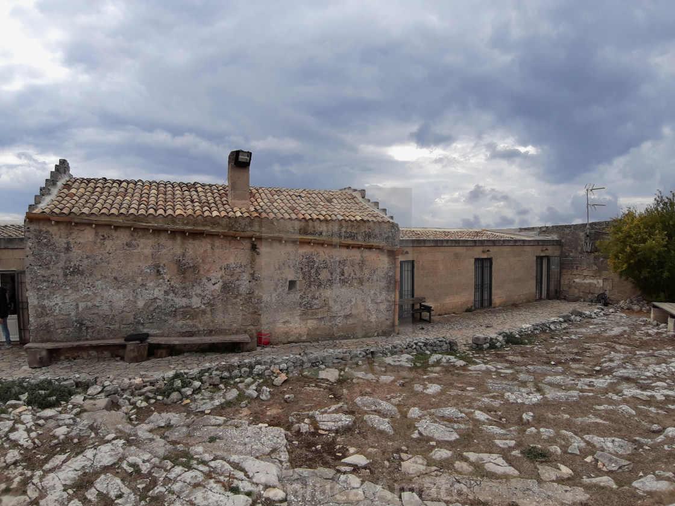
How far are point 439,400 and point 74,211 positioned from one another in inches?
314

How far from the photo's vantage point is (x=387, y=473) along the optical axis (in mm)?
4395

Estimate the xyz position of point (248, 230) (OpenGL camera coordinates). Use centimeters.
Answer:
(-213, 54, -923)

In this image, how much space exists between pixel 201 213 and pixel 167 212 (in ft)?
2.32

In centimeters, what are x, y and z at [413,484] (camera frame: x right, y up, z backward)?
(83, -251, -419)

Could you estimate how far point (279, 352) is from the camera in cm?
871

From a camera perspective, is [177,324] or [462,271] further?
[462,271]

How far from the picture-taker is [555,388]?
273 inches

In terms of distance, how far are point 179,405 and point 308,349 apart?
11.0ft

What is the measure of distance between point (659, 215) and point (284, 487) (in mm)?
16790

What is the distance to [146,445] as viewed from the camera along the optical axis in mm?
4953

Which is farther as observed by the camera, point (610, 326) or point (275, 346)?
point (610, 326)

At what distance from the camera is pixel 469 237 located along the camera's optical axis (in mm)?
17234

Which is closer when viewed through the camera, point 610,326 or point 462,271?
point 610,326

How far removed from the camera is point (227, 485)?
4125mm

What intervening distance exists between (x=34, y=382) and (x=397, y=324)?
8193 millimetres

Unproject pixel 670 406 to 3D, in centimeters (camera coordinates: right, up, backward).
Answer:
(524, -241, -608)

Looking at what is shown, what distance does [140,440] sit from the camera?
16.6ft

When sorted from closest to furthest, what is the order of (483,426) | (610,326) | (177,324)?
(483,426), (177,324), (610,326)

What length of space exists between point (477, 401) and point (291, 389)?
319cm

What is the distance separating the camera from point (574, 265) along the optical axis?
58.5 ft

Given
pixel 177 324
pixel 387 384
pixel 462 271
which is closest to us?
pixel 387 384

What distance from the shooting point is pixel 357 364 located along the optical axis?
8344mm
